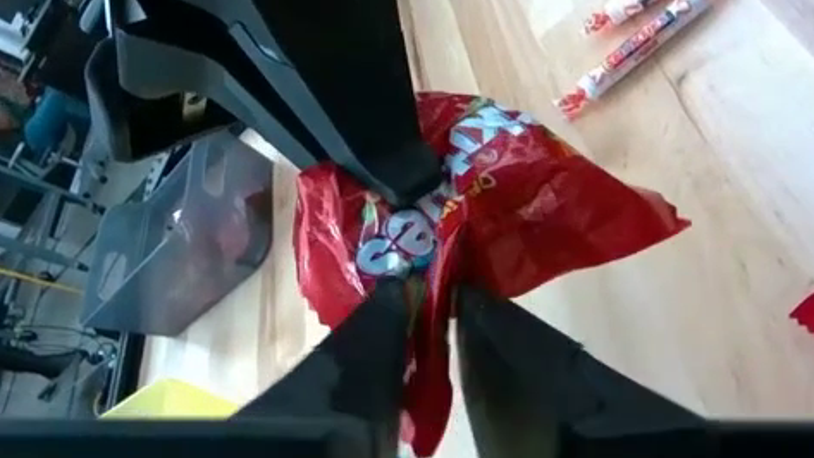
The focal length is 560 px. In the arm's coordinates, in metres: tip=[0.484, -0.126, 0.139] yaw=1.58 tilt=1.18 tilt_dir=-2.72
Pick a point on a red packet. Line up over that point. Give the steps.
Red packet: pixel (530, 217)
Going straight down, the gripper lands at: (701, 441)
Error right in the image ≈ 0.021 m (measured parallel to the ground, though from here the point appears left of the landing spot)
Error up in the image ≈ 0.014 m
Image right, in the arm's axes = (cos(yaw), sin(yaw)) = (cos(1.58), sin(1.58)) = (-0.009, 1.000)
Image up, in the arm's axes = (-sin(yaw), cos(yaw)) = (-1.000, -0.009)
Move = error right × image right + error up × image up = 0.021 × (-0.009, 1.000) + 0.014 × (-1.000, -0.009) = (-0.014, 0.021) m
Target = tip + move = (0.484, -0.126) + (-0.014, 0.021) = (0.470, -0.105) m
Distance to move = √((-0.014)² + 0.021²) = 0.025 m
Already lined up (within 0.02 m)? 0.025 ≥ 0.02, so no
